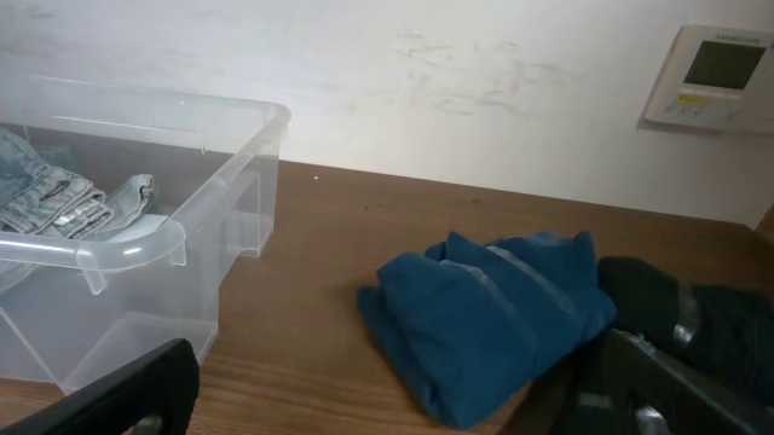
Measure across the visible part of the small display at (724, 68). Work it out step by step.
Physical span ≈ 5.3 cm
Opposite edges: (722, 87), (727, 44)
Span in pixels = √((727 − 722)² + (87 − 44)²) = 43 px
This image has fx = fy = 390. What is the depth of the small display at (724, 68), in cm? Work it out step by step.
Distance from the camera = focal length × physical span ÷ span in pixels = 390 × 5.3 ÷ 43 = 48.1 cm
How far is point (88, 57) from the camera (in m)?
0.59
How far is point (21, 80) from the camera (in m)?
0.40
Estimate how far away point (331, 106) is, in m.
0.59
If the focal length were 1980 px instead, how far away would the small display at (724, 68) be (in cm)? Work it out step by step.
Distance from the camera = focal length × physical span ÷ span in pixels = 1980 × 5.3 ÷ 43 = 244.0 cm
